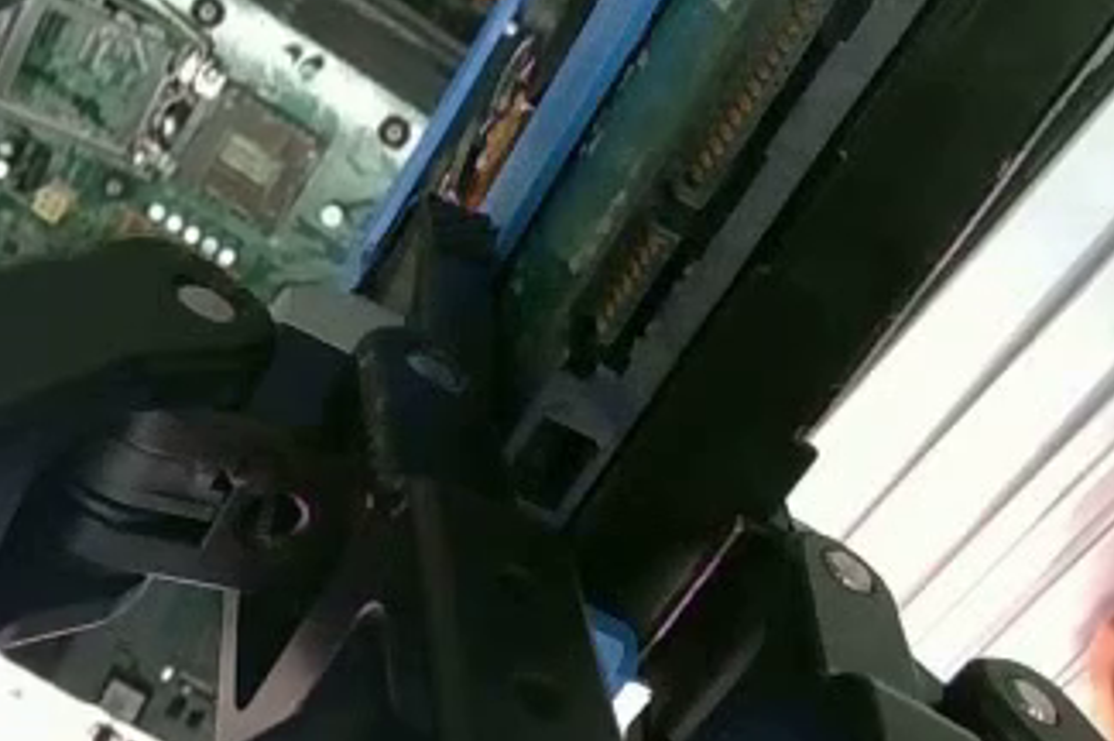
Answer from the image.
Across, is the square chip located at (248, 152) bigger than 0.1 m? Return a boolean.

false

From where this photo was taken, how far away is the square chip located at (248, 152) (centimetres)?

roughly 48.4 cm

